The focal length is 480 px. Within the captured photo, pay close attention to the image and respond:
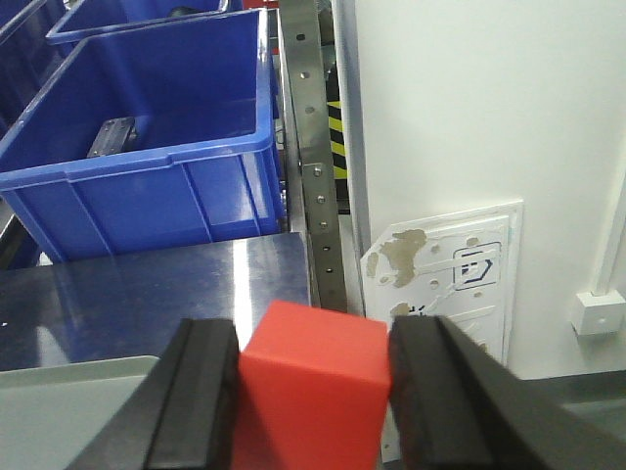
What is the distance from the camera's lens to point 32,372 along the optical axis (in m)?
0.470

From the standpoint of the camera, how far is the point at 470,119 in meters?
0.834

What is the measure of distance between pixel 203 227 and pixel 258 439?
0.581 metres

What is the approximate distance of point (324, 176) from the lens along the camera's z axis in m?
0.774

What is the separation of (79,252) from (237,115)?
421 mm

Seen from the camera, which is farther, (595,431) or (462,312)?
(462,312)

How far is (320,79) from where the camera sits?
70.0cm

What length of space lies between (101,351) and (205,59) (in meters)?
0.635

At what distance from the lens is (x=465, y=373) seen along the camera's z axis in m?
0.085

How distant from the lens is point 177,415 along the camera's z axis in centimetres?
7.7

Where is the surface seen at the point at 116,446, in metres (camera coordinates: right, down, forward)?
(-0.029, 0.033, 0.070)

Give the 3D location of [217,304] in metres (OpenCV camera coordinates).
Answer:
(-0.112, 0.103, 0.553)

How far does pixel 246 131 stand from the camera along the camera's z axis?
911mm

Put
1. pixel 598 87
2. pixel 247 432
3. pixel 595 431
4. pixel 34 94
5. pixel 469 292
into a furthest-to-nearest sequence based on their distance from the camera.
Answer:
1. pixel 34 94
2. pixel 469 292
3. pixel 598 87
4. pixel 247 432
5. pixel 595 431

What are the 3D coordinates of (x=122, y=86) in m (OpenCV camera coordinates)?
(-0.386, -0.254, 0.975)

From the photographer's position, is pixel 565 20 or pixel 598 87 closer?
pixel 565 20

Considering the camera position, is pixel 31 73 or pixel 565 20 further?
pixel 31 73

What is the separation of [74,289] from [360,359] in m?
0.600

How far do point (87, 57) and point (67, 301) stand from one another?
0.506m

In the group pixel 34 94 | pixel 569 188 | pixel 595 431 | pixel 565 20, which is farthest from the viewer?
pixel 34 94

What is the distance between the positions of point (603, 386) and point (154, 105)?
1.243 metres

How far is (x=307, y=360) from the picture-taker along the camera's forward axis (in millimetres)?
94

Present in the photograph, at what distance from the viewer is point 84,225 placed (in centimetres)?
63.9
